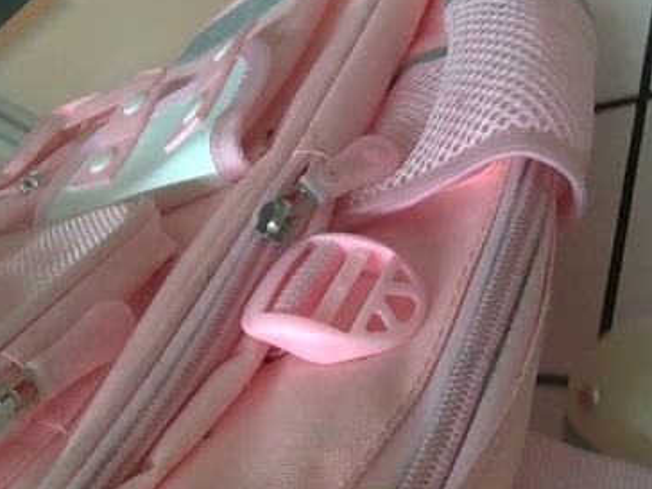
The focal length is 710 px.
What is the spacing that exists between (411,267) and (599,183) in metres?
0.108

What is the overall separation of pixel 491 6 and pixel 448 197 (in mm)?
65

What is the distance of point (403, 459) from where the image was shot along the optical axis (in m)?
0.122

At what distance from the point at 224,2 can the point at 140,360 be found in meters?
0.351

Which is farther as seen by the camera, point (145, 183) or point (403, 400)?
point (145, 183)

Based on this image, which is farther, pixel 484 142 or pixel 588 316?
pixel 588 316

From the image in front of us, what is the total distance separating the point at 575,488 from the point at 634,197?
11.0cm

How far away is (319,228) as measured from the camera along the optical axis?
17.9cm

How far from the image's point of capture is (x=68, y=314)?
0.171 meters

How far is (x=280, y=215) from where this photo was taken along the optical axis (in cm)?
17.4

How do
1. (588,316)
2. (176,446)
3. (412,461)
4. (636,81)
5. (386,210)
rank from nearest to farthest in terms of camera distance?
(412,461) < (176,446) < (386,210) < (588,316) < (636,81)

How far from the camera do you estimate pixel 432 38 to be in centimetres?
23.6

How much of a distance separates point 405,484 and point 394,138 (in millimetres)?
110

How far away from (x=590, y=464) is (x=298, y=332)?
70 millimetres

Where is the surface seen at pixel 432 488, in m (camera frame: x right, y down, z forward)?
(0.018, 0.042, 0.120)

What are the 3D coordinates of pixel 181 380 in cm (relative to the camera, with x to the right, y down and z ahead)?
(-3.1, 3.0, 15.4)

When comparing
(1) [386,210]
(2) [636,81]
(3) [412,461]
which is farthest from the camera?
(2) [636,81]

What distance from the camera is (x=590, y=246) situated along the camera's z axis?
0.228m

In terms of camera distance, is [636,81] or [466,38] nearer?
[466,38]

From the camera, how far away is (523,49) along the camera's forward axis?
0.183 m

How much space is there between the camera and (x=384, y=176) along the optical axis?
186mm

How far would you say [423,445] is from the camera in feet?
0.405

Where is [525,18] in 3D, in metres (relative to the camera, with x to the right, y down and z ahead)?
(0.054, -0.060, 0.192)
